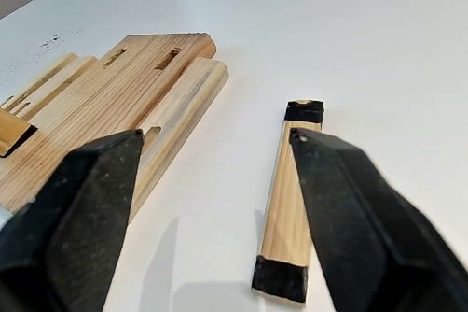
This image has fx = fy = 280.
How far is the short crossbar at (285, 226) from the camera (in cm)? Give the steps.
Real size ≈ 11.7 cm
Opposite edges: (278, 298), (298, 100)
Size in pixels = √((298 - 278)² + (298 - 100)²) = 199 px
Distance from the camera = focal length × real size / size in pixels = 280 × 11.7 / 199 = 16.5 cm
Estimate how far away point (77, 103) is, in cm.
26.9
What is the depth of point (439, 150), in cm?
15.8
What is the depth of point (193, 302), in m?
0.140
